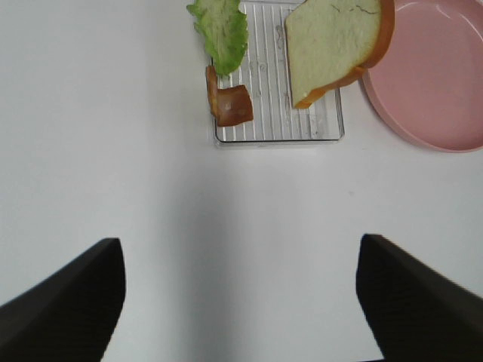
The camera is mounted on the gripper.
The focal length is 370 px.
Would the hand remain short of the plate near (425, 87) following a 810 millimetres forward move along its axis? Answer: no
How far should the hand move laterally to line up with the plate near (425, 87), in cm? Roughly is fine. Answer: 23 centimetres right
